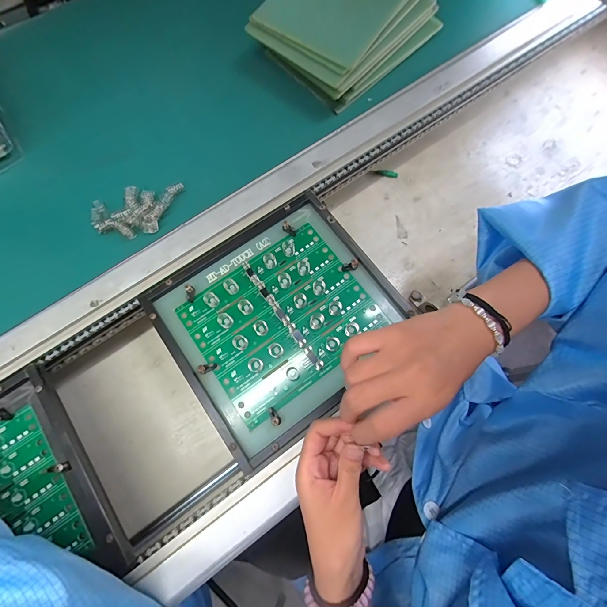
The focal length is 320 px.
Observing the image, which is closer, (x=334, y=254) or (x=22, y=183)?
(x=334, y=254)

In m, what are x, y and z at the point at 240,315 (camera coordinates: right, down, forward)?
(-0.074, 0.014, 0.370)

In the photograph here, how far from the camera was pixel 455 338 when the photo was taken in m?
0.248

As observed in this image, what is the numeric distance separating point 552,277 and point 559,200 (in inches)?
4.31

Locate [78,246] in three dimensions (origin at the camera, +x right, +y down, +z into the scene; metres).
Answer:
(-0.328, -0.083, 0.463)

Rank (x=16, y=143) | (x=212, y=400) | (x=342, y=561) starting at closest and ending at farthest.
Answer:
(x=342, y=561) < (x=212, y=400) < (x=16, y=143)

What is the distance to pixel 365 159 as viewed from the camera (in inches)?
17.37

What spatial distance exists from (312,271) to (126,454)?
0.348m

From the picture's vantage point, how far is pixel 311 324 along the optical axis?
14.41 inches

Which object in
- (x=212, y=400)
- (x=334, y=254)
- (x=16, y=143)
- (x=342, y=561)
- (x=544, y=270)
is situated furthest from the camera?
(x=16, y=143)

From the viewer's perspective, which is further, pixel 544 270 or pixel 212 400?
pixel 212 400

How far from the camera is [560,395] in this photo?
27.1 cm

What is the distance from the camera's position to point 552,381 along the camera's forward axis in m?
0.273

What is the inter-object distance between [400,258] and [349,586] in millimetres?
403

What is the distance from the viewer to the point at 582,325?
289 millimetres

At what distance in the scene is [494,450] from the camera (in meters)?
0.346

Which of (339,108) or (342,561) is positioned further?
(339,108)

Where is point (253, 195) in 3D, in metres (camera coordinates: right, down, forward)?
(-0.063, -0.137, 0.404)

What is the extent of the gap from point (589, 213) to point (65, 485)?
0.570 meters

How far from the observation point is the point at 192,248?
386 millimetres

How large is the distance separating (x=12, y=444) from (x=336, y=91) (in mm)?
550

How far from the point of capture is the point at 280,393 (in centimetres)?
34.6

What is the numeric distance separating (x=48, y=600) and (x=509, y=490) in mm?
369
